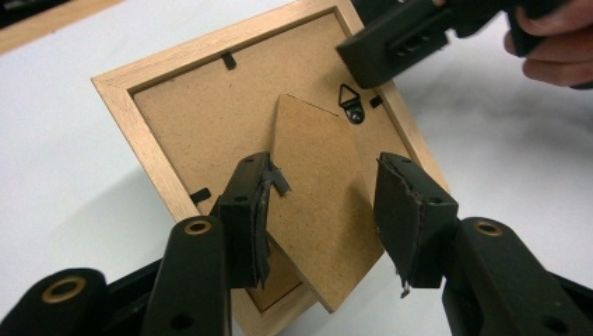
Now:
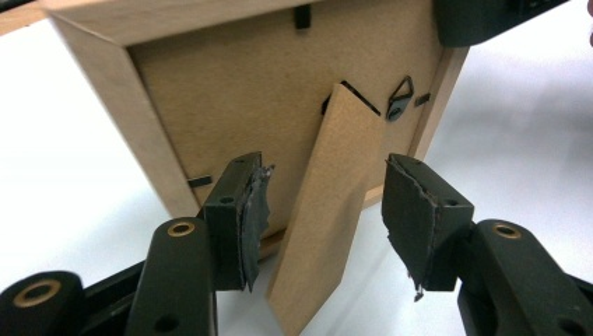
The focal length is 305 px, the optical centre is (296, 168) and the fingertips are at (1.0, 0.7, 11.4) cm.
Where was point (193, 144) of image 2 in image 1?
[186, 160]
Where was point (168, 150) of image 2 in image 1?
[168, 165]
